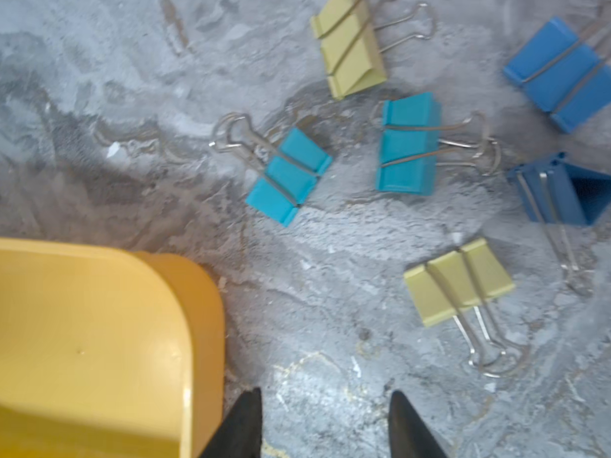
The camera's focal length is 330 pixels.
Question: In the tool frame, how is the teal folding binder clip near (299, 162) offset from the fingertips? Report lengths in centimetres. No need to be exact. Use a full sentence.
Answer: Move the gripper 2 centimetres to the left, 3 centimetres up and 13 centimetres forward.

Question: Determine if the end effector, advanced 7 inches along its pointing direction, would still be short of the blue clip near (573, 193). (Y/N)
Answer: N

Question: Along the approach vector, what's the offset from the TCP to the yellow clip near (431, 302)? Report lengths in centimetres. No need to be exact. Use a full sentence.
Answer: The forward offset of the yellow clip near (431, 302) from the gripper's fingertips along the tool axis is 8 centimetres.

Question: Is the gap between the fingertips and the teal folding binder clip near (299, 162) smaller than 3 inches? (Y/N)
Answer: N

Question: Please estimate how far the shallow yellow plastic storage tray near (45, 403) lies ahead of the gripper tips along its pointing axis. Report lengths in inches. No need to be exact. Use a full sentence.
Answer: The forward offset of the shallow yellow plastic storage tray near (45, 403) from the gripper's fingertips along the tool axis is 4 inches.

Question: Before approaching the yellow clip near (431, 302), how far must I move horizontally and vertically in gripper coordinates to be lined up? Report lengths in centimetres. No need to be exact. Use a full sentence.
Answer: It's 6 centimetres to the right and 3 centimetres down in the gripper's frame.

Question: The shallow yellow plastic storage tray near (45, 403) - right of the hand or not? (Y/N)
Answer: N

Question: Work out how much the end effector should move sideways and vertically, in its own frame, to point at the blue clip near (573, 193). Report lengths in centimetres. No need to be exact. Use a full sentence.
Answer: It's 11 centimetres to the right and 3 centimetres up in the gripper's frame.

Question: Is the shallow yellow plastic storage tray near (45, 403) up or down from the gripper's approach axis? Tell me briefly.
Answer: Shift down.

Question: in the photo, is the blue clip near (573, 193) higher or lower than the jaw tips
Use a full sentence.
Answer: In the photo, the blue clip near (573, 193) appears higher than the jaw tips.

